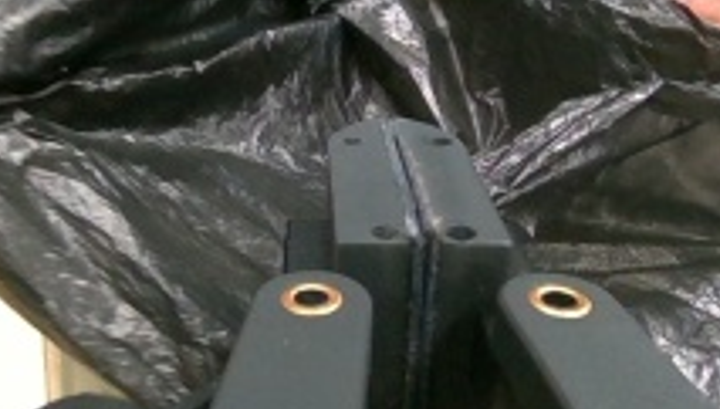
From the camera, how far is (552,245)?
16.9 cm

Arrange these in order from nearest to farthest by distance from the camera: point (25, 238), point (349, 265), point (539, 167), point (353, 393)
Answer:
point (353, 393) < point (349, 265) < point (25, 238) < point (539, 167)

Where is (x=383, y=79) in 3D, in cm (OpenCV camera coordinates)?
(0.6, -3.3, 19.0)

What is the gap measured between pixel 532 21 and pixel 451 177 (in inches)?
3.94

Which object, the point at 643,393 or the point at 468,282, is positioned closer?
the point at 643,393

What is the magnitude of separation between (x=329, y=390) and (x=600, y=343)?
0.081 ft

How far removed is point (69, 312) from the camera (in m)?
0.129

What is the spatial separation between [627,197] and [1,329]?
1.007 feet

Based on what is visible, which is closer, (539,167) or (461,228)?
(461,228)

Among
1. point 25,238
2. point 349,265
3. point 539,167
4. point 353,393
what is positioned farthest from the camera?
point 539,167

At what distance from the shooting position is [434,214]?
8.8cm

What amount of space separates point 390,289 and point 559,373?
0.96 inches

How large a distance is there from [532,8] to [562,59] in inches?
0.60

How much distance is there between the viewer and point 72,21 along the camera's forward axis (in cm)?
16.6

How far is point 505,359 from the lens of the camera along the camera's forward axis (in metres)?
0.072

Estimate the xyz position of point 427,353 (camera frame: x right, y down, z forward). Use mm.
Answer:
(7, 17, 85)

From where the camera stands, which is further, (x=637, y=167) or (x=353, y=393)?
(x=637, y=167)

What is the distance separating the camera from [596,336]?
6.8cm

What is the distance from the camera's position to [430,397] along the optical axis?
0.087 m

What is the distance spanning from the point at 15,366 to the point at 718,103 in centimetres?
31.6

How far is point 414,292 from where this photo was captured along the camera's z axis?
8.4 centimetres

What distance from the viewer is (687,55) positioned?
177 millimetres

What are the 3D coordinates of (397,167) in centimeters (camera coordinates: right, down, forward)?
(0.5, -0.5, 10.3)
